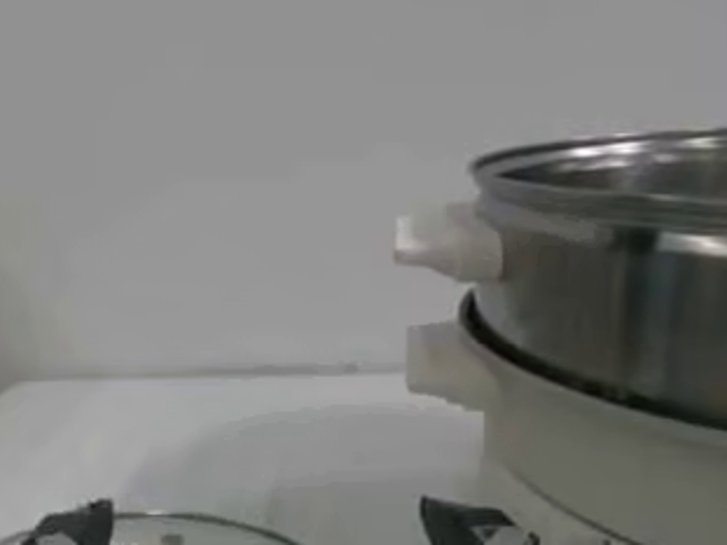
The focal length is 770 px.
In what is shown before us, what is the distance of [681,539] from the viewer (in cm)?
28.7

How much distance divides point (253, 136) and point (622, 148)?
0.333m

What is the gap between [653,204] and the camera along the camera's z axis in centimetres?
27.4

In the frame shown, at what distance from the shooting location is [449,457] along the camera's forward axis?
0.572 metres

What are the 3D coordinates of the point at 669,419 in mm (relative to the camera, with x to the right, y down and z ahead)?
(99, 50, 274)

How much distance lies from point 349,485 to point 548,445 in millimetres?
236

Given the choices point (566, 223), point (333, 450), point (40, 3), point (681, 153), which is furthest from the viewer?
point (40, 3)

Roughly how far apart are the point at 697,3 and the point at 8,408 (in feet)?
2.220

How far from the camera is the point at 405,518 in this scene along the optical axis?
19.27 inches

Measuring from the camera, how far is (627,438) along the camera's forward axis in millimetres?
290

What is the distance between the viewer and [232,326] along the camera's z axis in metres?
0.738

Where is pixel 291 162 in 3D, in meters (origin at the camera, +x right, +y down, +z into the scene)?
(-0.068, -0.098, 0.704)

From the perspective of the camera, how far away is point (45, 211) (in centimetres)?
70.4

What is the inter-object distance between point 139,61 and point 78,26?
0.202ft

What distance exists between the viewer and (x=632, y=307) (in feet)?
0.928

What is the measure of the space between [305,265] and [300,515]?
0.287m

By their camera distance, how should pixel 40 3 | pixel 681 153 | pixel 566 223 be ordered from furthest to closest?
1. pixel 40 3
2. pixel 681 153
3. pixel 566 223

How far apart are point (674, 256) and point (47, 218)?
592 millimetres

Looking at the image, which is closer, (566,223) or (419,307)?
(566,223)

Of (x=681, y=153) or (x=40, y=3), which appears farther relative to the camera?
(x=40, y=3)

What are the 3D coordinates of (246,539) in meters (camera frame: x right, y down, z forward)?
(-0.070, 0.160, 0.448)

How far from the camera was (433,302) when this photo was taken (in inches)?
29.06

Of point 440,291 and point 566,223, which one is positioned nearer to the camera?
point 566,223
